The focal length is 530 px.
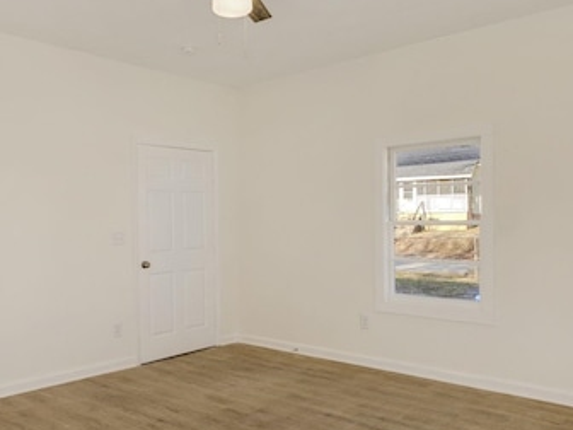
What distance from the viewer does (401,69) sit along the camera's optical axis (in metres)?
4.87

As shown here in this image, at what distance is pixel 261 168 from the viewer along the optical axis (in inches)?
230

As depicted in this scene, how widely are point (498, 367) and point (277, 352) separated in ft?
6.93

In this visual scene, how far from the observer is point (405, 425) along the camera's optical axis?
352cm

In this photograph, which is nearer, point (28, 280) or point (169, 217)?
point (28, 280)

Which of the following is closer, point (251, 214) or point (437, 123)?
point (437, 123)

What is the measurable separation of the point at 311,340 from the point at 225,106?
2.70m

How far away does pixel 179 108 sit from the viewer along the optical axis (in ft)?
17.6

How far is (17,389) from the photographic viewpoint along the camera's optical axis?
3898 millimetres

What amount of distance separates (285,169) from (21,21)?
286 centimetres

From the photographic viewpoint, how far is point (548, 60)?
13.7 ft

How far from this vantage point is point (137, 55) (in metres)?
4.65

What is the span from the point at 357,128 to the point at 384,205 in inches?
30.5

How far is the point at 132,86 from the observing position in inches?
193

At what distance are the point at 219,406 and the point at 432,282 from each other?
219 centimetres

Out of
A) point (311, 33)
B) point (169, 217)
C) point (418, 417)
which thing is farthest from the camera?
point (169, 217)

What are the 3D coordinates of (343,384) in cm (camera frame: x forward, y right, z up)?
(438, 45, -141)

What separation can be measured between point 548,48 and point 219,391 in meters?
3.57

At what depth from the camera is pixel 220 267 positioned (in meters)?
5.75

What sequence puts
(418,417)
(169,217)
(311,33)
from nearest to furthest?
(418,417)
(311,33)
(169,217)

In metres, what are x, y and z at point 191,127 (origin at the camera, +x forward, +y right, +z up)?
(5.46, -1.01, 0.91)

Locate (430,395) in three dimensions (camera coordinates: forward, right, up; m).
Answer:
(4.18, 1.09, -1.40)

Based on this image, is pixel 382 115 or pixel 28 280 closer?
pixel 28 280
